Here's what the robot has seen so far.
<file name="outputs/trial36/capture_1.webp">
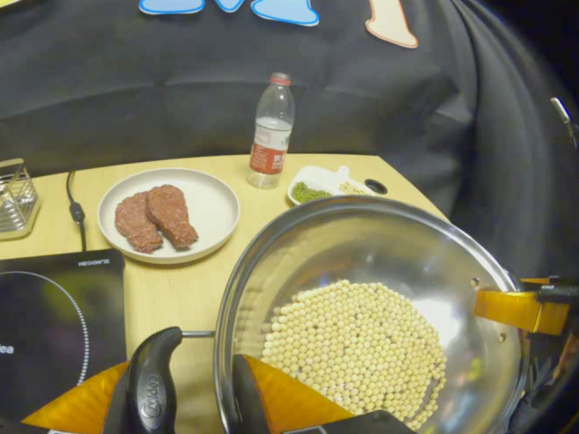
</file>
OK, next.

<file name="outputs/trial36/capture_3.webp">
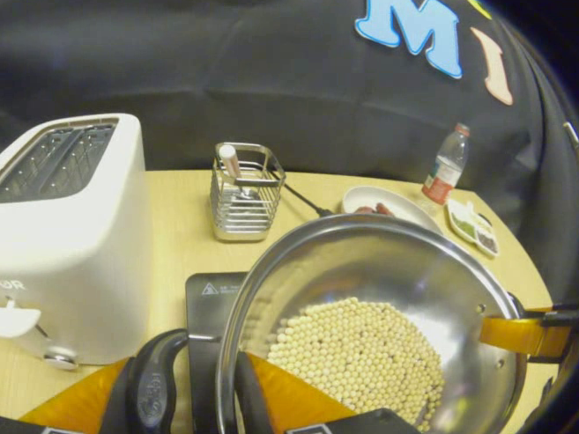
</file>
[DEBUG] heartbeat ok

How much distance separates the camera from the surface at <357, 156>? About 636 millimeters
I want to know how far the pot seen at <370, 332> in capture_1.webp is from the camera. About 226 millimeters
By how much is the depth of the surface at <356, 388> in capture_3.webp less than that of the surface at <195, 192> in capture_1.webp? 284 millimeters
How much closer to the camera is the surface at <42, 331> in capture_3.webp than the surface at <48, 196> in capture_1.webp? 267 millimeters
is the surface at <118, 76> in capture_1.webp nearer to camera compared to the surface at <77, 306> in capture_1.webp No
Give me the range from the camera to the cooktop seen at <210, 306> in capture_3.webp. About 219 millimeters
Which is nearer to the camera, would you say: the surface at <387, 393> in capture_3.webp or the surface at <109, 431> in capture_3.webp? The surface at <109, 431> in capture_3.webp
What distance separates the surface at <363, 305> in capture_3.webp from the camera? About 258 millimeters
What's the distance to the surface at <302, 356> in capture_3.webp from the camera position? About 197 millimeters
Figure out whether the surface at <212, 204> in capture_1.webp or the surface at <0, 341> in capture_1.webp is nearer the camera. The surface at <0, 341> in capture_1.webp
